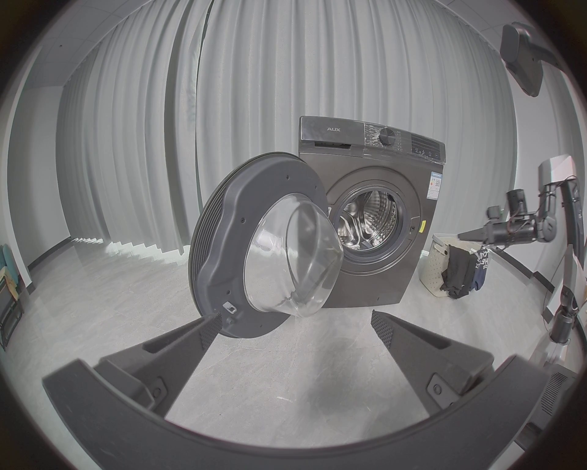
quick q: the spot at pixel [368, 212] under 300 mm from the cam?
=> no
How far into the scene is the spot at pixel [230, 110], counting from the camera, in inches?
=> approx. 32.9 in
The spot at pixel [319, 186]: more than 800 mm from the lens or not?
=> no
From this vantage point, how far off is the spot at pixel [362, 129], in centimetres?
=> approx. 44.3 cm
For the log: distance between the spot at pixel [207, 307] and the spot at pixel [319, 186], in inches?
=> approx. 15.2 in
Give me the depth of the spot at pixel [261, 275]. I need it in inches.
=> approx. 10.7 in
